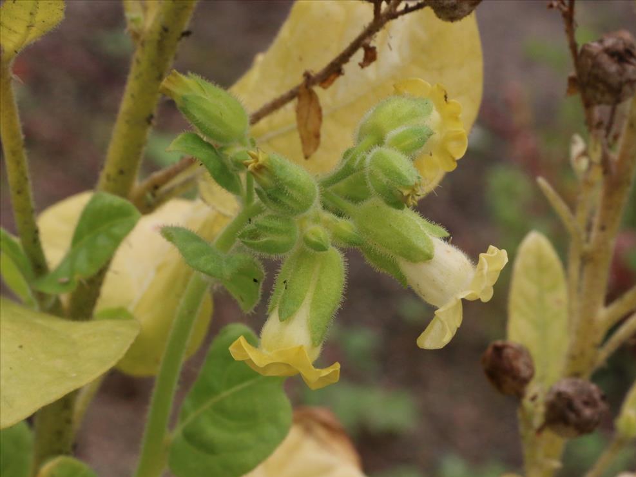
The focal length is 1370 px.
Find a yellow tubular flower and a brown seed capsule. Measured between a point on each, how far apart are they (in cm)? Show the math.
Yellow tubular flower: at (442, 130), depth ≈ 23.7 cm
Brown seed capsule: at (611, 69), depth ≈ 25.4 cm
Gap across the image ≈ 3.4 cm
Depth gap = 25.4 − 23.7 = 1.7 cm
Total distance = √(gap across the image² + depth gap²) = √(3.4² + 1.7²) = 3.8 cm
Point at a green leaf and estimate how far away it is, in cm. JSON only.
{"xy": [228, 417], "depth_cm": 26.5}
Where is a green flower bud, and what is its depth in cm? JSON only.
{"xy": [208, 107], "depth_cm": 22.7}
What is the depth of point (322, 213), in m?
0.226
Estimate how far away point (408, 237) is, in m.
0.227
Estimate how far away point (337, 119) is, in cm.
27.3
